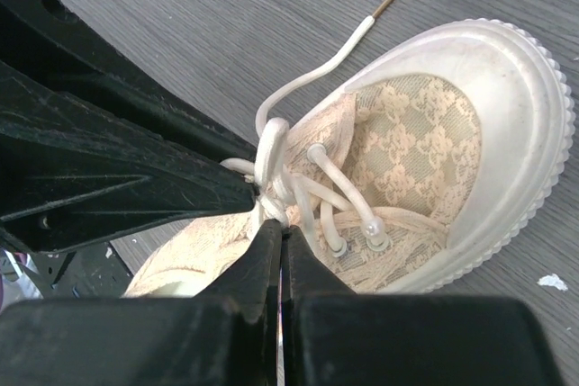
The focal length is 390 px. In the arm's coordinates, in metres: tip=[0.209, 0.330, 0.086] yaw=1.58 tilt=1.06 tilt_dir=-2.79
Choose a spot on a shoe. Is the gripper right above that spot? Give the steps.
Shoe: pixel (428, 149)
Going straight down, the gripper lands at: (352, 229)
Error right in the picture ≈ 0.048 m
Error up in the picture ≈ 0.034 m
Picture right, in the arm's axes = (cos(yaw), sin(yaw)) = (cos(1.58), sin(1.58)) = (-0.009, 1.000)
Picture up, in the arm's axes = (-sin(yaw), cos(yaw)) = (-1.000, -0.009)
Move = error right × picture right + error up × picture up = 0.048 × (-0.009, 1.000) + 0.034 × (-1.000, -0.009) = (-0.034, 0.048) m
New position = tip + move = (0.209, 0.330) + (-0.034, 0.048) = (0.175, 0.378) m
Distance to move = √((-0.034)² + 0.048²) = 0.059 m
Lined up (within 0.02 m)? 0.059 ≥ 0.02, so no
